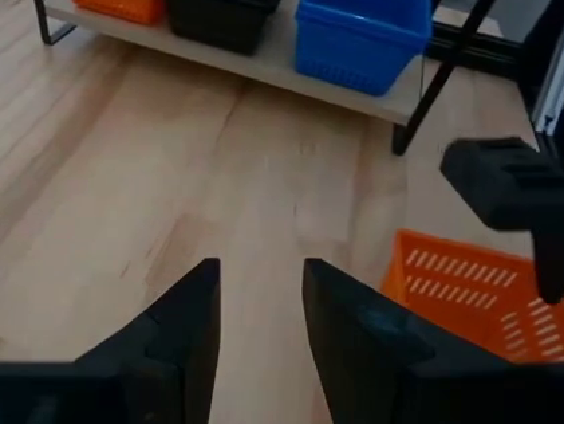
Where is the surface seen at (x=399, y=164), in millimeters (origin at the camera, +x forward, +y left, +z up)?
(450, -116, 48)

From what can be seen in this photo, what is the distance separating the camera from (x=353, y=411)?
0.259 ft

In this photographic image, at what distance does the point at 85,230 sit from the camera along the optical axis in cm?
31.4

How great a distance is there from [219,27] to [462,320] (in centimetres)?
33.1

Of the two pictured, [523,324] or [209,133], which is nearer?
[523,324]

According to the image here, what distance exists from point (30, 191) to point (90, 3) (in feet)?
0.717

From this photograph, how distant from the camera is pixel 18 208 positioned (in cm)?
31.1

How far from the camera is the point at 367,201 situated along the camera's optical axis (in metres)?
0.405

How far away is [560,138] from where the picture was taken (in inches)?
21.74

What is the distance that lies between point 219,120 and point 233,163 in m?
0.062

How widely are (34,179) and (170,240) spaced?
0.127 m

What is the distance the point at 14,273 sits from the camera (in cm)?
27.9

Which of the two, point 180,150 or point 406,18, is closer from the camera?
point 180,150

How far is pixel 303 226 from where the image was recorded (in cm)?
36.8

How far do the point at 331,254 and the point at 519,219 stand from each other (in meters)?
0.170

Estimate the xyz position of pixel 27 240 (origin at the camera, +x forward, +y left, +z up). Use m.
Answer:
(0.297, 0.186, -0.021)

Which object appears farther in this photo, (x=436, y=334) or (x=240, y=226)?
(x=240, y=226)

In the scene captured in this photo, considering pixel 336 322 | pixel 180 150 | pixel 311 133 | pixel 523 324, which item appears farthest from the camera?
pixel 311 133

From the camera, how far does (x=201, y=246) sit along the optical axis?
0.330 meters

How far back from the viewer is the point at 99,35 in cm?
48.4

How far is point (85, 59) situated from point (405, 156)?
357 millimetres

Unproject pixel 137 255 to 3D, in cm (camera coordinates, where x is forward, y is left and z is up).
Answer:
(31.1, 10.7, -3.2)

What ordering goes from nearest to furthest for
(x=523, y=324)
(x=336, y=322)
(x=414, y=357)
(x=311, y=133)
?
(x=414, y=357)
(x=336, y=322)
(x=523, y=324)
(x=311, y=133)
